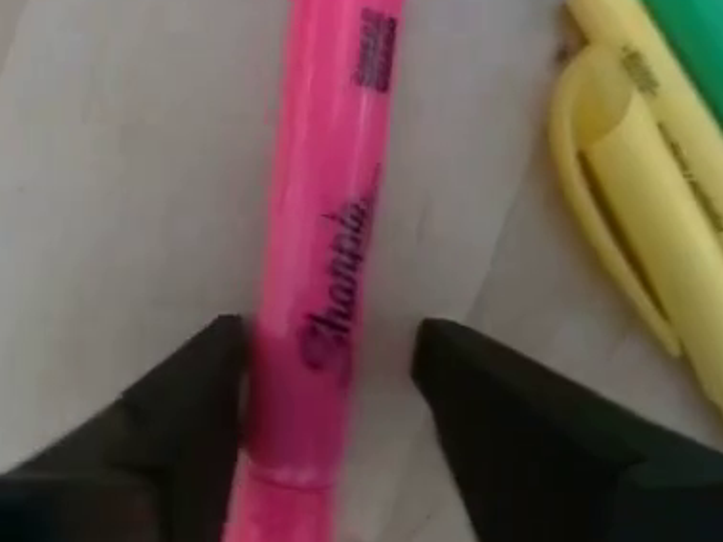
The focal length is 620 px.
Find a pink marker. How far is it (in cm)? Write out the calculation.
Position in the image: (329, 188)
Edges: (267, 219), (372, 232)
Apparent size = √((372 − 267)² + (232 − 219)²) = 106 px
Real size ≈ 1.5 cm
Depth = focal length × real size / apparent size = 620 × 1.5 / 106 = 8.8 cm
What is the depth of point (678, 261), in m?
0.09
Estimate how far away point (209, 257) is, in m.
0.09
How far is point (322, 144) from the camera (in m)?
0.09
